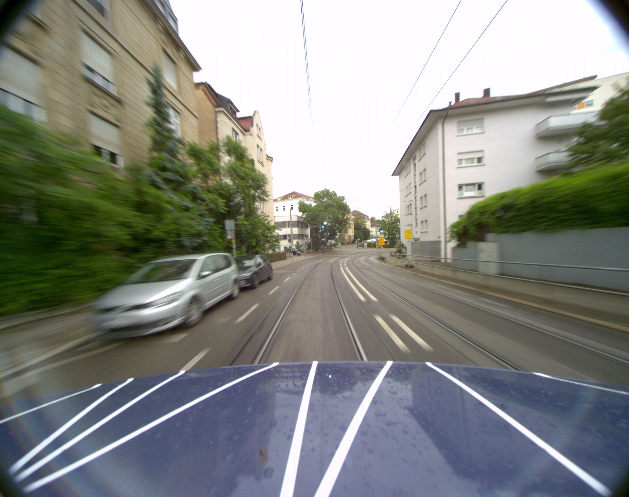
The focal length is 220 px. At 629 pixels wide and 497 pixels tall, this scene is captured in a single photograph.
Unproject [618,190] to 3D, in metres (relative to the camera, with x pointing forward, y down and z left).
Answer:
(5.68, -1.54, -7.79)

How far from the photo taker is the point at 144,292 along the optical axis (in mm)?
4654

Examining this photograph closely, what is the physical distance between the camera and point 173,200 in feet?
33.7

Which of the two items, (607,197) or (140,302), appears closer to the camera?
(140,302)

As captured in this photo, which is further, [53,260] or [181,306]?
[53,260]

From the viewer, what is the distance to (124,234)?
7.74 metres

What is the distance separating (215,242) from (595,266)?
56.5 feet

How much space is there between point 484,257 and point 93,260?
49.9ft

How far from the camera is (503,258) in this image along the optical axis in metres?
9.50

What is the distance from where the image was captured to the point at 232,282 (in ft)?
23.9

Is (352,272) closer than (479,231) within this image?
No

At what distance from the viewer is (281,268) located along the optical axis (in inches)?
803

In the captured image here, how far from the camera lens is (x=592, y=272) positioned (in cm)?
637

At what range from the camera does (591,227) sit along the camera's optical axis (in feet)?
21.0

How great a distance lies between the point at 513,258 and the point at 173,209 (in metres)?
15.0

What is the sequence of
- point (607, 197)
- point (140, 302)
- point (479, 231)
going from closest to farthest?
point (140, 302) → point (607, 197) → point (479, 231)

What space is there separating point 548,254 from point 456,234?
5.51m

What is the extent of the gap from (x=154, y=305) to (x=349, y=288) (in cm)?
691

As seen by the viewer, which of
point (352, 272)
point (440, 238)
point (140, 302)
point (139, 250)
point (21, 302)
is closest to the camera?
point (140, 302)

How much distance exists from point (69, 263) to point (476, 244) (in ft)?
53.2

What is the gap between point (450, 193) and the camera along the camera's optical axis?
20.1 meters

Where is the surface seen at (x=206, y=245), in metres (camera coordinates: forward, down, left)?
(13.50, -0.31, 6.70)

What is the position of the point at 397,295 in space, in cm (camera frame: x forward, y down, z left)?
(781, 157, -290)
